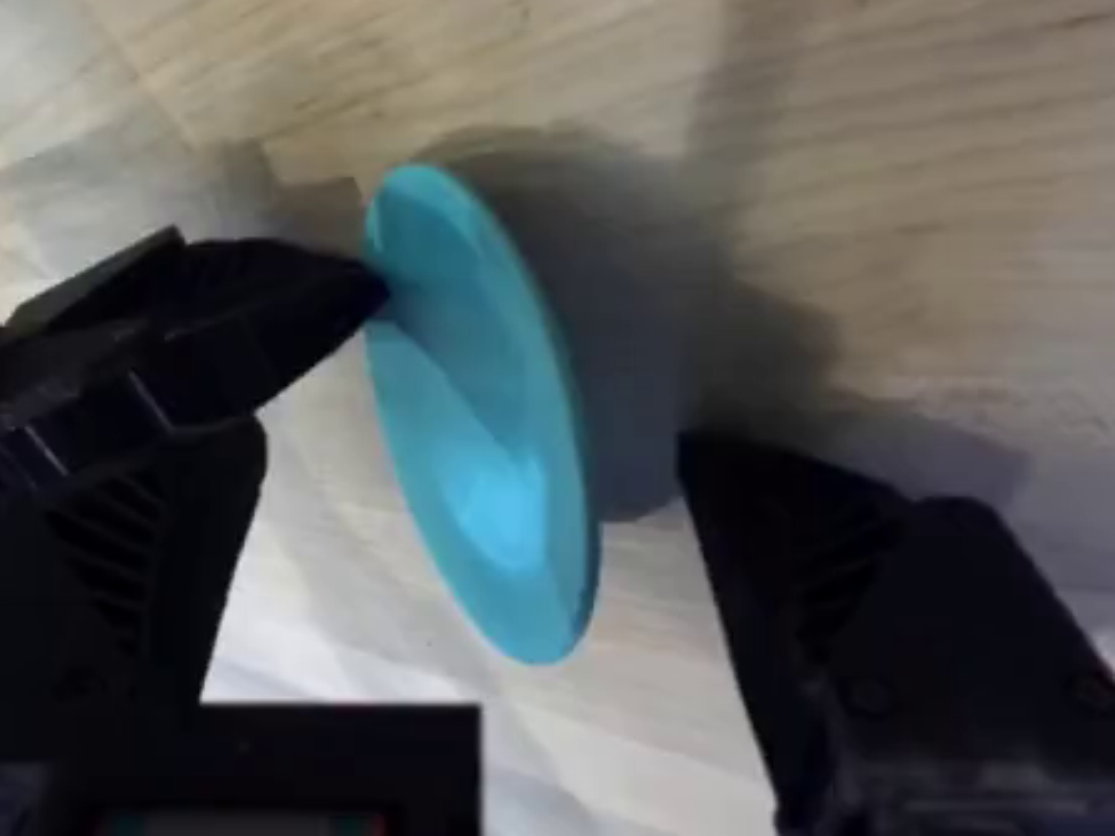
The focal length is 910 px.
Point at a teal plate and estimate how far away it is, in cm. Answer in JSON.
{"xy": [480, 408], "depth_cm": 22.1}
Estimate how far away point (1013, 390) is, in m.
0.154
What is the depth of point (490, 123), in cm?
18.9
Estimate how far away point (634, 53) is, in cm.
16.1
